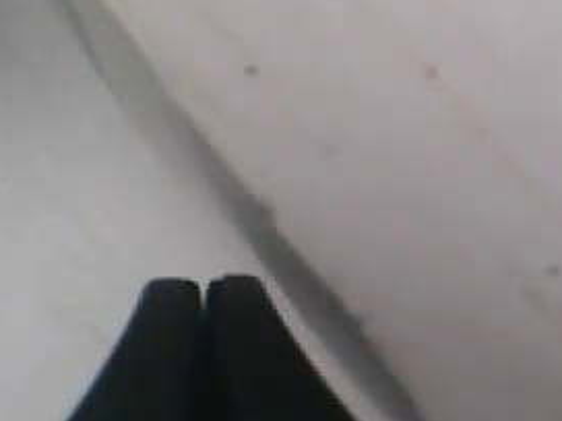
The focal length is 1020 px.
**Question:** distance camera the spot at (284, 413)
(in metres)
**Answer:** 0.089 metres

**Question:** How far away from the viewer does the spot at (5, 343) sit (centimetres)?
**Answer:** 16.3 centimetres

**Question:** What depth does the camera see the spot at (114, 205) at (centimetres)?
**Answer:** 16.6 centimetres

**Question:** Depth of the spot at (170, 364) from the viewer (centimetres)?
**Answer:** 9.6 centimetres

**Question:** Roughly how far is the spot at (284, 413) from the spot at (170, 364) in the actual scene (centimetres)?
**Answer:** 1.3 centimetres

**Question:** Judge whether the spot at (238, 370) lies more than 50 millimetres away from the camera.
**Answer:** yes

